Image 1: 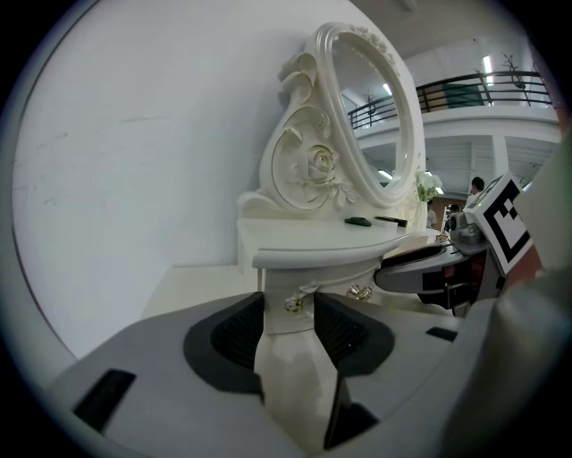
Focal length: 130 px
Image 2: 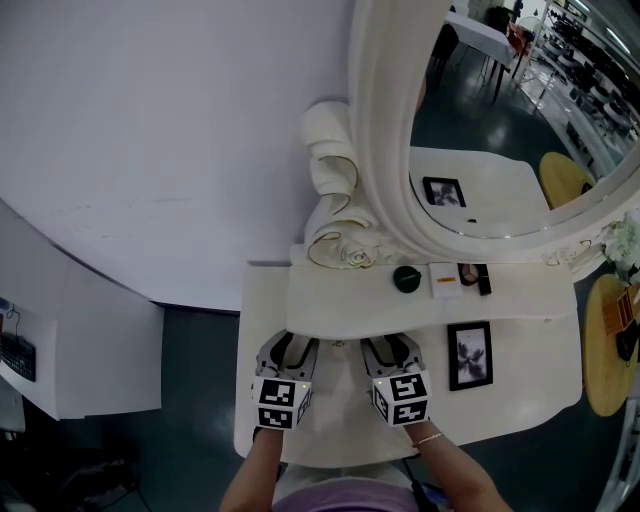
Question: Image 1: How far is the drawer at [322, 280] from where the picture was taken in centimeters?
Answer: 10.3 cm

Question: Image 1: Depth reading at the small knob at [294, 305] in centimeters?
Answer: 9.8 cm

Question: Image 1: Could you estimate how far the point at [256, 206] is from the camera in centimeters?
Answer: 18.9 cm

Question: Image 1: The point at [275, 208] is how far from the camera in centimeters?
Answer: 20.1 cm

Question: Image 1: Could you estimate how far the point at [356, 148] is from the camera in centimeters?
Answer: 22.8 cm

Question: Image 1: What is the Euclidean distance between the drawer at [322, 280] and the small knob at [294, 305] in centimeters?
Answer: 3.0 cm

